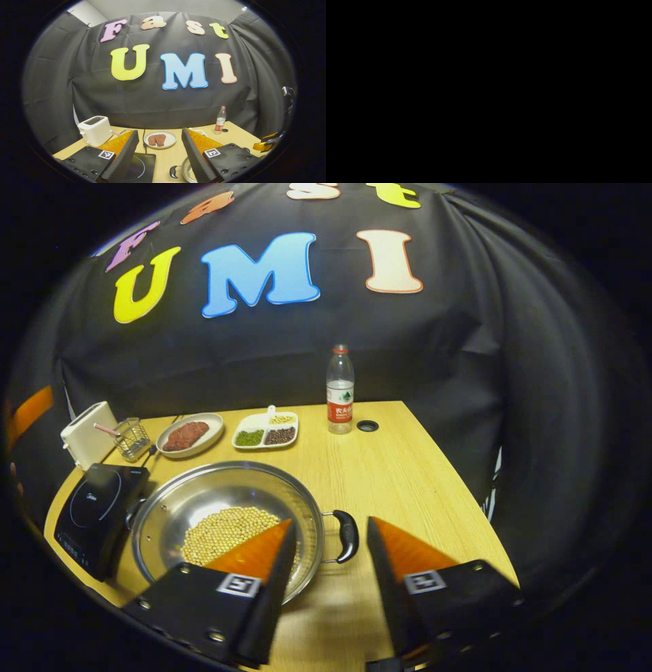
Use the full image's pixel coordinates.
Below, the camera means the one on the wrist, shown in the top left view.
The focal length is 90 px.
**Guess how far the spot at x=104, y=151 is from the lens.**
2.4 inches

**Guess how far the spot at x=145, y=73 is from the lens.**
26.7 inches

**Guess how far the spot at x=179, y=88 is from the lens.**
26.7 inches

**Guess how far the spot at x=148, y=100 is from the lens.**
26.8 inches

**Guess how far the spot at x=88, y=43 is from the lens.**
25.8 inches

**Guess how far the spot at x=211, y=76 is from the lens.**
26.8 inches

